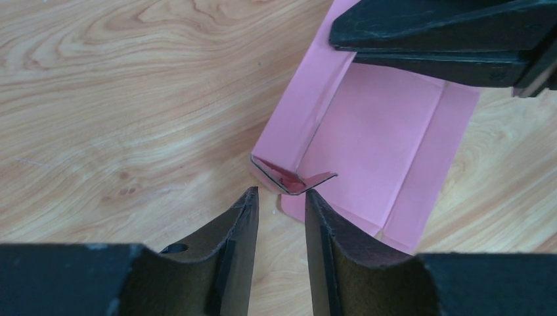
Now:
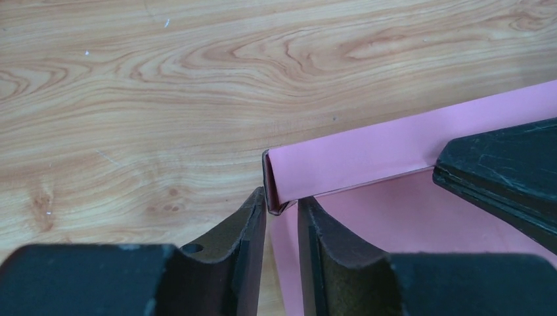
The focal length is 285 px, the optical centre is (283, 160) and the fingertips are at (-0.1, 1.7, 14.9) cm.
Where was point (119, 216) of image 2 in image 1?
[73, 216]
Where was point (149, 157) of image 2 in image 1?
[84, 149]
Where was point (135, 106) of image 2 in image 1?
[45, 99]
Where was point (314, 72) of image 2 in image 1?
[229, 23]
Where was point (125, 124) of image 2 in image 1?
[41, 121]
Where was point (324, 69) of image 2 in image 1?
[237, 17]
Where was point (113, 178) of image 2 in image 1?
[49, 181]
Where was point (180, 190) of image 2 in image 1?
[130, 171]
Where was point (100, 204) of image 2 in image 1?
[46, 211]
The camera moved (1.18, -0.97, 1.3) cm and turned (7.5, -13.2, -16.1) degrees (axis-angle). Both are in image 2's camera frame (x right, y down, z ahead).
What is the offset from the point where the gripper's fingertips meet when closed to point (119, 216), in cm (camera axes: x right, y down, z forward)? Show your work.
Same point in image 1: (73, 216)
Lens distortion: small
Without the rotation = (73, 216) rotated by (-7.5, 13.2, 16.1) degrees = (147, 199)
Shift in x = 147 - 119 = 28 px
Pixels from centre = 147 - 283 = -136 px
Depth = (focal length · move right - pixels from centre · move ahead) / shift = (285 · 1.18 - (-136) · 1.3) / 28 = (336.3 - (-176.8)) / 28 = 513.1 / 28 = 18.3 cm
Right of the camera = (x - centre x) · depth / focal length = (119 - 283) · 18.3 / 285 = -10.5 cm
Down from the camera = (y - centre y) · depth / focal length = (216 - 160) · 18.3 / 285 = 3.6 cm
Offset = (right, down, depth) - fingertips = (-10.5, 3.6, 18.3) - (-0.1, 1.7, 14.9) = (-10.4, 1.9, 3.4) cm
Between the fingers? no
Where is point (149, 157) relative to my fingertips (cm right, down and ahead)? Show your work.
Same point in image 1: (84, 149)
Lens distortion: small
Without the rotation = (84, 149) rotated by (-7.5, 13.2, 16.1) degrees = (174, 145)
Shift in x = 174 - 149 = 25 px
Pixels from centre = 174 - 283 = -109 px
Depth = (focal length · move right - pixels from centre · move ahead) / shift = (285 · 1.18 - (-109) · 1.3) / 25 = (336.3 - (-141.7)) / 25 = 478 / 25 = 19.1 cm
Right of the camera = (x - centre x) · depth / focal length = (149 - 283) · 19.1 / 285 = -9.0 cm
Down from the camera = (y - centre y) · depth / focal length = (157 - 160) · 19.1 / 285 = -0.2 cm
Offset = (right, down, depth) - fingertips = (-9.0, -0.2, 19.1) - (-0.1, 1.7, 14.9) = (-8.9, -1.9, 4.2) cm
Between the fingers? no
